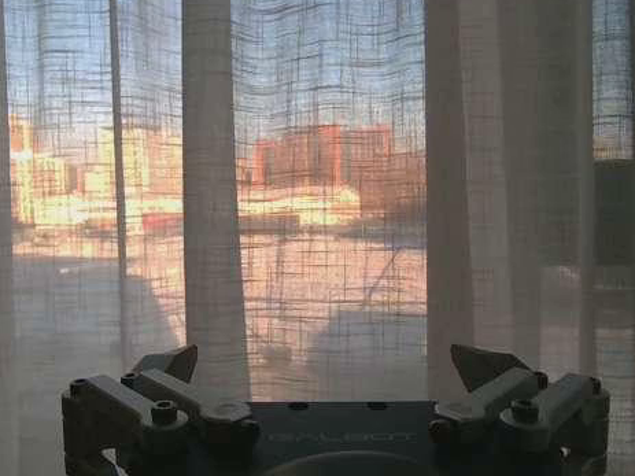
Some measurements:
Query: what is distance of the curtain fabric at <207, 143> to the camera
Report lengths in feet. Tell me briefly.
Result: 4.9 feet from the camera.
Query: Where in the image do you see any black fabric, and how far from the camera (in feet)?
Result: I can't spot any black fabric.
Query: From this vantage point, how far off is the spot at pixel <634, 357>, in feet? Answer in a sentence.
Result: That's 4.4 feet.
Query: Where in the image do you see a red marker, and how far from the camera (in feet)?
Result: The camera can't see the red marker from here.
